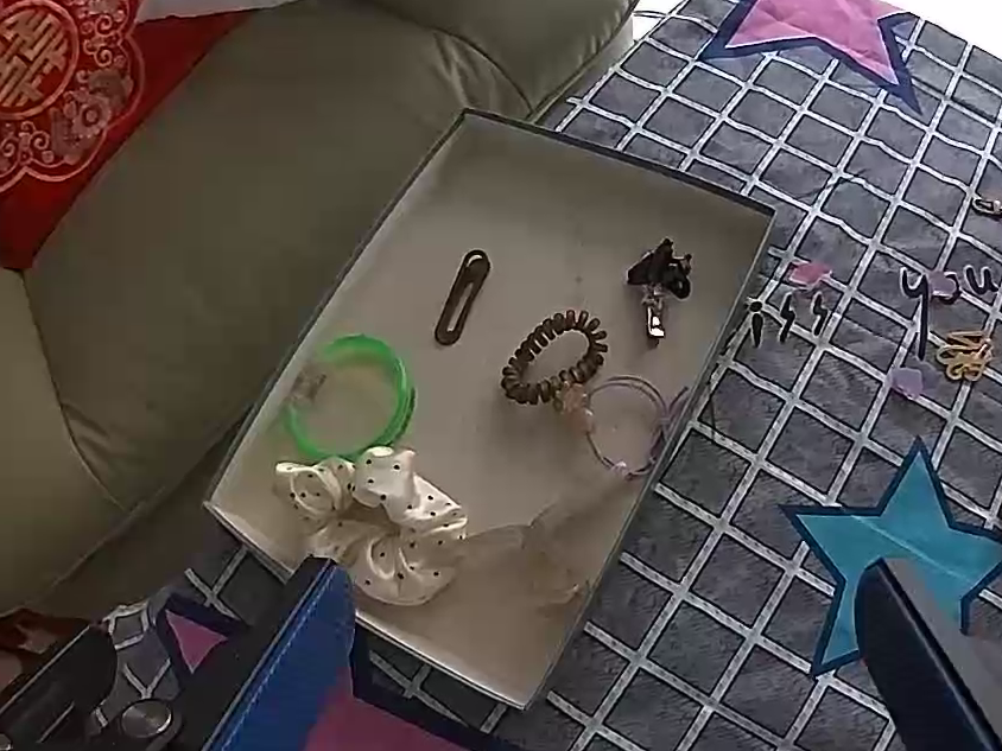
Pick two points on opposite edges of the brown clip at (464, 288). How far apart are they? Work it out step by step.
Physical span ≈ 6.2 cm
Endpoints: (439, 344), (482, 251)
Span in pixels = √((482 - 439)² + (344 - 251)²) = 102 px
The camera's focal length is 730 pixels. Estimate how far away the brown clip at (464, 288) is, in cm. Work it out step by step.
Depth = focal length · physical span / span in pixels = 730 · 6.2 / 102 = 44.4 cm
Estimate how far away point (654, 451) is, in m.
0.38
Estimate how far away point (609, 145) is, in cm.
46.4
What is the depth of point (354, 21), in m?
0.67
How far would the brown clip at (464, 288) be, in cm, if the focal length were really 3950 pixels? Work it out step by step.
Depth = focal length · physical span / span in pixels = 3950 · 6.2 / 102 = 240.1 cm
